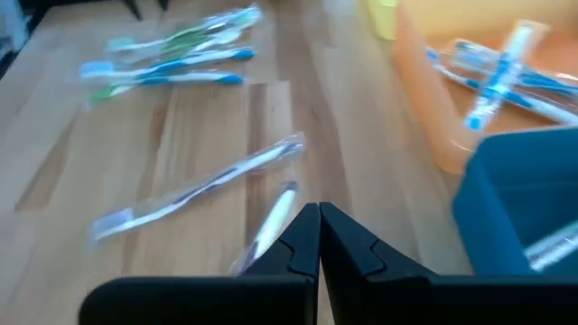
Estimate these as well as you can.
Only counting the approach direction, the blue tray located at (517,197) is forward of the fingertip plane by 10.8 cm.
Lining my fingers up with the blue tray takes a sideways move of 16.4 cm right.
